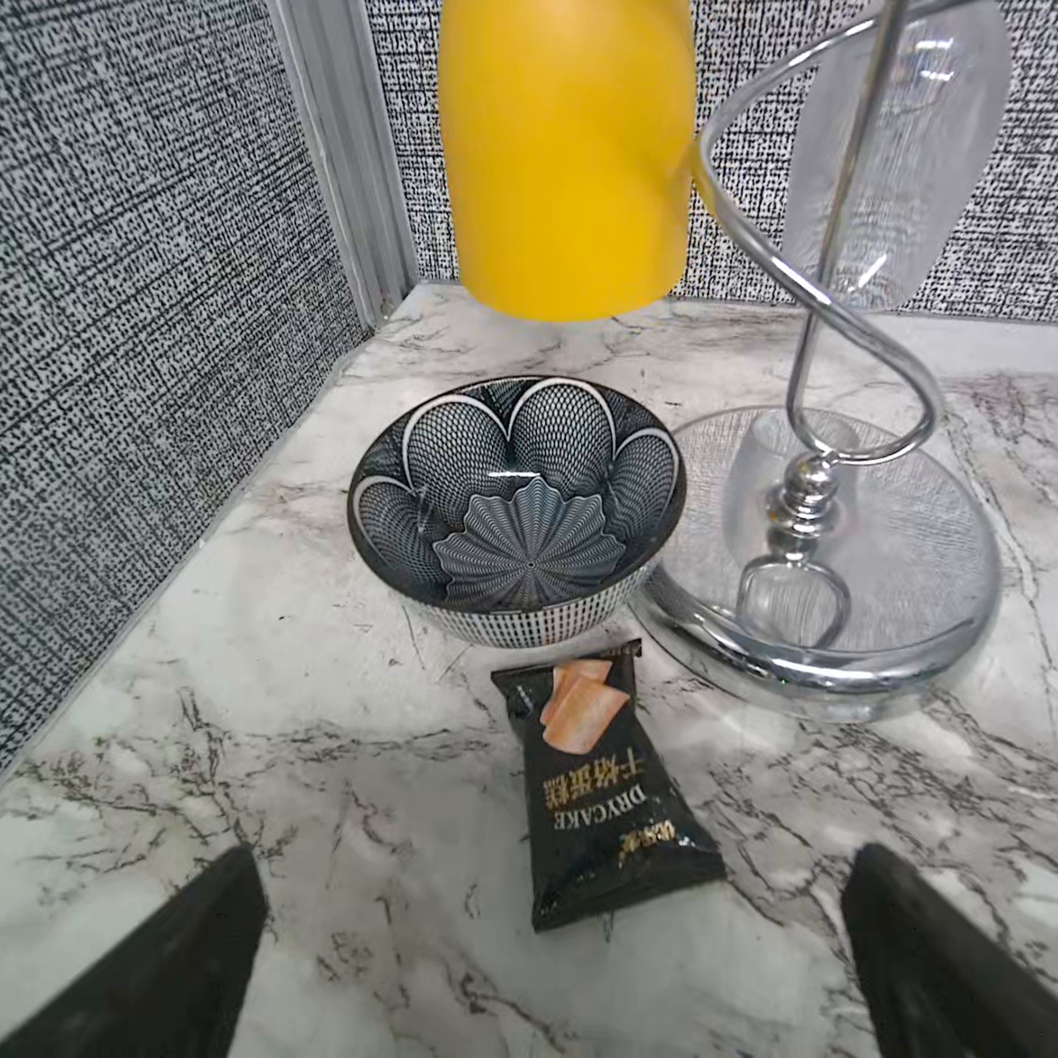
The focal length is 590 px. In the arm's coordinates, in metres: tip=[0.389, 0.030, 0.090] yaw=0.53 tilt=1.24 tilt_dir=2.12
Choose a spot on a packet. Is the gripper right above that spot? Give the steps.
Packet: pixel (621, 846)
Going straight down, the gripper lands at: (556, 984)
Offset right in the picture ≈ 0.018 m
Offset up in the picture ≈ 0.025 m
Picture right, in the arm's axes = (cos(yaw), sin(yaw)) = (cos(0.53), sin(0.53)) = (0.863, 0.506)
Picture up, in the arm's axes = (-sin(yaw), cos(yaw)) = (-0.506, 0.863)
Move = offset right * picture right + offset up * picture up = 0.018 * (0.863, 0.506) + 0.025 * (-0.506, 0.863) = (0.003, 0.031) m
Goal = tip + move = (0.389, 0.030) + (0.003, 0.031) = (0.392, 0.061) m
Distance to move = sqrt(0.003^2 + 0.031^2) = 0.031 m
Lined up (within 0.02 m)? 0.031 >= 0.02, so no
